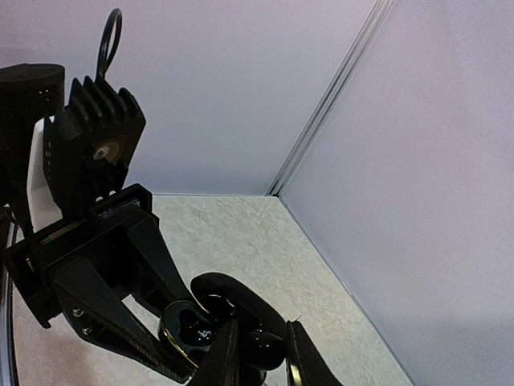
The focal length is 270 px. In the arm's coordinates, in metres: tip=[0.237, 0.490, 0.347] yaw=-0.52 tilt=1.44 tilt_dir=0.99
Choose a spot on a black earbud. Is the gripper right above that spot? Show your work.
Black earbud: pixel (264, 348)
Spot straight below the gripper: (261, 333)
Error right in the picture ≈ 0.000 m
Error up in the picture ≈ -0.007 m
Picture right, in the arm's axes = (cos(yaw), sin(yaw)) = (cos(-0.52), sin(-0.52)) = (0.868, -0.497)
Picture up, in the arm's axes = (-sin(yaw), cos(yaw)) = (0.497, 0.868)
Move = error right × picture right + error up × picture up = 0.000 × (0.868, -0.497) + (-0.007) × (0.497, 0.868) = (-0.003, -0.006) m
Target = tip + move = (0.237, 0.490) + (-0.003, -0.006) = (0.234, 0.484) m
Distance to move = √((-0.003)² + (-0.006)²) = 0.007 m
Lined up (within 0.02 m)? 0.007 < 0.02, so yes
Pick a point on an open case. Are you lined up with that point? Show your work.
Open case: pixel (186, 330)
Spot straight below the gripper: (261, 333)
Error right in the picture ≈ -0.025 m
Error up in the picture ≈ 0.007 m
Picture right, in the arm's axes = (cos(yaw), sin(yaw)) = (cos(-0.52), sin(-0.52)) = (0.868, -0.497)
Picture up, in the arm's axes = (-sin(yaw), cos(yaw)) = (0.497, 0.868)
Move = error right × picture right + error up × picture up = -0.025 × (0.868, -0.497) + 0.007 × (0.497, 0.868) = (-0.018, 0.019) m
Target = tip + move = (0.237, 0.490) + (-0.018, 0.019) = (0.219, 0.509) m
Distance to move = √((-0.018)² + 0.019²) = 0.026 m
Lined up (within 0.02 m)? 0.026 ≥ 0.02, so no
